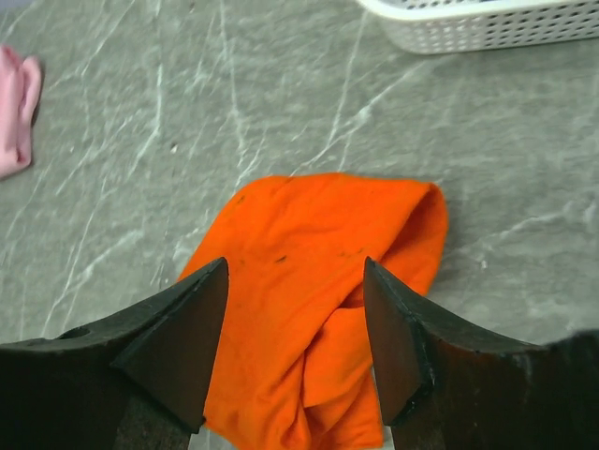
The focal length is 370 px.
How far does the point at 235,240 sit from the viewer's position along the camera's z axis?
0.385 m

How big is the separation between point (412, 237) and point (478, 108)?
150 mm

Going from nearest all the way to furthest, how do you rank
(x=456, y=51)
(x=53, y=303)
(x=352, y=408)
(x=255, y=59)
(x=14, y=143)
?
(x=352, y=408), (x=456, y=51), (x=255, y=59), (x=53, y=303), (x=14, y=143)

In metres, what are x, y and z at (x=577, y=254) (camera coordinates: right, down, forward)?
(0.219, 0.025, 0.295)

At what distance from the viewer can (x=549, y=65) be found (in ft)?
1.077

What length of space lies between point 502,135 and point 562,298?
0.148 m

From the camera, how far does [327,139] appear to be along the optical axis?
38.5 centimetres

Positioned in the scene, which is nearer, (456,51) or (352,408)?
(352,408)

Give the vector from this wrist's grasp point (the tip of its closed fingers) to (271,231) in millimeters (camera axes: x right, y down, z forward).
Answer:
(-28, -11, 207)

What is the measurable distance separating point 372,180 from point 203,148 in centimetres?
22.2

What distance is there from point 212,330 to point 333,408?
0.225 m

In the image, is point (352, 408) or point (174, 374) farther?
point (352, 408)

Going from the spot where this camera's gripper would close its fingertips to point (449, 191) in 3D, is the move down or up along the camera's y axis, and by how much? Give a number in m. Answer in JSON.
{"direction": "up", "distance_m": 0.047}

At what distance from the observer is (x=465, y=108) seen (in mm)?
345

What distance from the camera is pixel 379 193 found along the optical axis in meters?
0.300

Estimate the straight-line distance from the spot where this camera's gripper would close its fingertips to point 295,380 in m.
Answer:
0.177

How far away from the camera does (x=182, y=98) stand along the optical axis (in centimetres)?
46.1

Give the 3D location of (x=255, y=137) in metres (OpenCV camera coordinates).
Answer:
(-0.058, -0.096, 0.415)

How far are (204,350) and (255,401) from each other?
207 millimetres

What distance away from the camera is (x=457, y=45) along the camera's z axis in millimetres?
337

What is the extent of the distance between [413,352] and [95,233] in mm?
485

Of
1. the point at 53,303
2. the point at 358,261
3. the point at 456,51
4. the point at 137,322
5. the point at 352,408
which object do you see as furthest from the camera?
the point at 53,303

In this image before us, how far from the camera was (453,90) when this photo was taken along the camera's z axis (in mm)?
352

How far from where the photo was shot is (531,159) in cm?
31.9

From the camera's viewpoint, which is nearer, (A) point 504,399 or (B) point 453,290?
(A) point 504,399

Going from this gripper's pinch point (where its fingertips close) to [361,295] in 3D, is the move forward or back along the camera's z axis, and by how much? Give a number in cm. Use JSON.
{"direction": "forward", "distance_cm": 13.6}

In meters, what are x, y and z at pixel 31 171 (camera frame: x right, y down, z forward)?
(-0.400, -0.075, 0.528)
